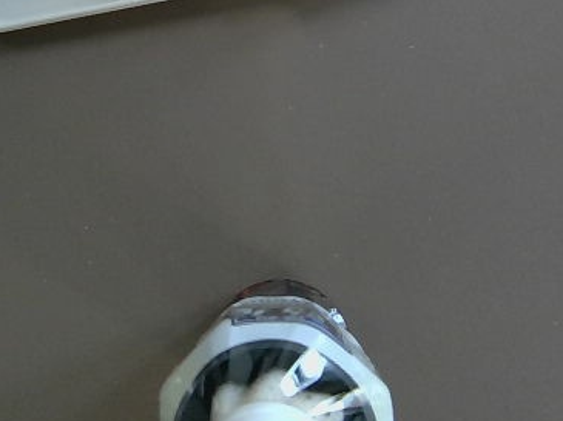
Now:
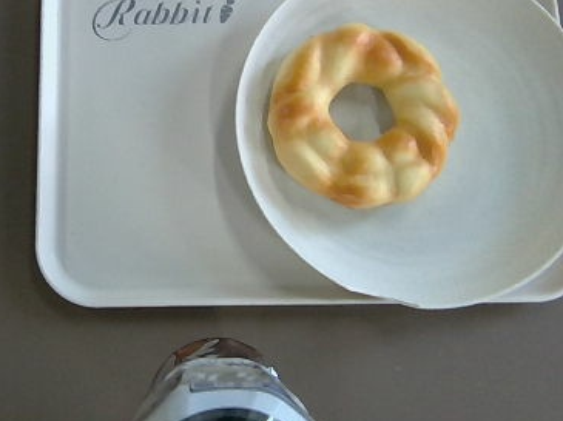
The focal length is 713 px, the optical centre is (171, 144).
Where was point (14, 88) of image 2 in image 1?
out of view
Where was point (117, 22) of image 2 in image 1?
out of view
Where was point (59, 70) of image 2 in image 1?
out of view
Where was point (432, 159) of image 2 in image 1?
out of view
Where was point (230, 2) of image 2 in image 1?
out of view
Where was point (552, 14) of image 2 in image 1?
out of view
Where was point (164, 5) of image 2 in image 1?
out of view
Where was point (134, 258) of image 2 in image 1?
out of view
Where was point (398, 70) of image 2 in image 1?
out of view
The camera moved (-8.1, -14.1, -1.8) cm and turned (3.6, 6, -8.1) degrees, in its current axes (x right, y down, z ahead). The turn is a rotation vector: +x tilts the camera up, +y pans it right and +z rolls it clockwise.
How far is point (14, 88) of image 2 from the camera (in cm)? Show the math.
In image 1: out of view, so can't triangulate
Depth ≈ 43.1 cm
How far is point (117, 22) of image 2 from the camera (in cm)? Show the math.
In image 1: out of view, so can't triangulate
Depth ≈ 43.7 cm
